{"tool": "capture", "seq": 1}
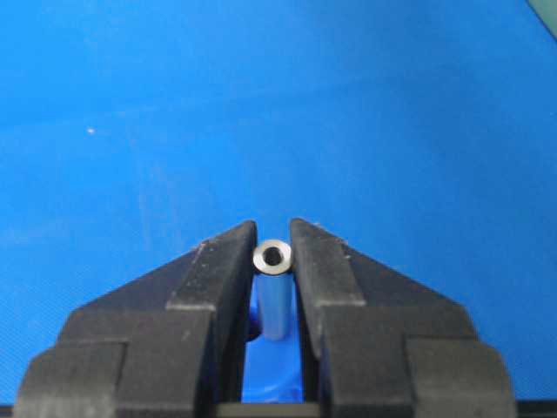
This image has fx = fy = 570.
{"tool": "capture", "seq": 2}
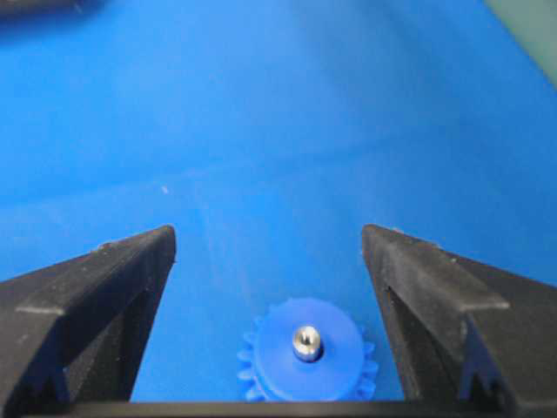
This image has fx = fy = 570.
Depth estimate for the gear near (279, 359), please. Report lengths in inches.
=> Close to 9 inches.
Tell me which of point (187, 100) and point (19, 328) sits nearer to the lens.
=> Point (19, 328) is the nearer one.
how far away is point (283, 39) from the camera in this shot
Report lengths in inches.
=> 17 inches, roughly.
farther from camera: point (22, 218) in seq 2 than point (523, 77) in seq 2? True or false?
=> False.
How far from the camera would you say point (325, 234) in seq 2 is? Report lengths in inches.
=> 13 inches, roughly.
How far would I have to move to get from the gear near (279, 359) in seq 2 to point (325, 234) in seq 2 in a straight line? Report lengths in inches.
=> It's about 4 inches.
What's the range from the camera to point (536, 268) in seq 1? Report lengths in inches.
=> 11 inches.
